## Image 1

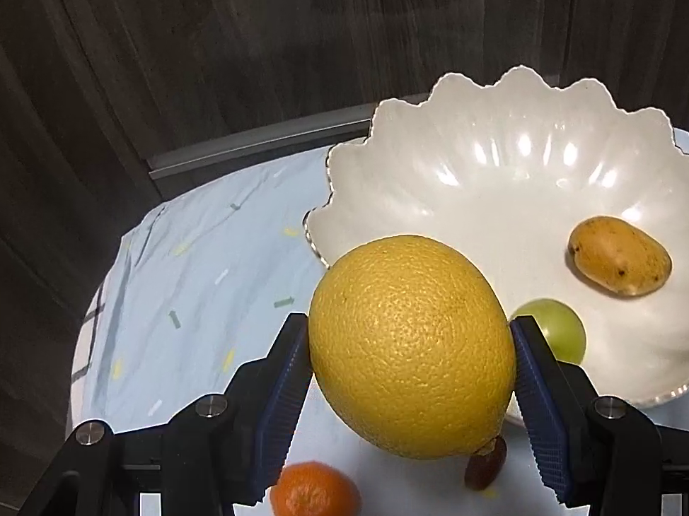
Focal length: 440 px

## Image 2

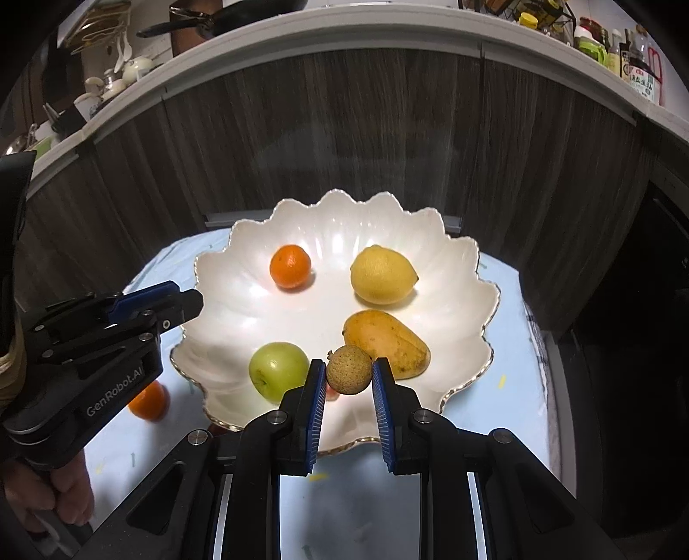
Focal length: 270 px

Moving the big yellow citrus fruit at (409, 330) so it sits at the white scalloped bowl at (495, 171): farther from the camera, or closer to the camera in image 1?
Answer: Farther.
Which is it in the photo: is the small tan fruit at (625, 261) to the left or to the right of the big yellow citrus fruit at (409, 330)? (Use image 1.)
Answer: Right.
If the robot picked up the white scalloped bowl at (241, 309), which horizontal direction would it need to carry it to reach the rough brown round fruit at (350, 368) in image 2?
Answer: Right.
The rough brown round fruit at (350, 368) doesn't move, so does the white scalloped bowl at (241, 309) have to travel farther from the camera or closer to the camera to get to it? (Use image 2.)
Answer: Closer.
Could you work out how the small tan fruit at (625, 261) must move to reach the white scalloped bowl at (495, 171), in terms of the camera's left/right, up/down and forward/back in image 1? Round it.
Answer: 3 inches left, then 3 inches up, then 4 inches forward.
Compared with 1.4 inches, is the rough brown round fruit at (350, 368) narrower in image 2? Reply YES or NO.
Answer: YES.
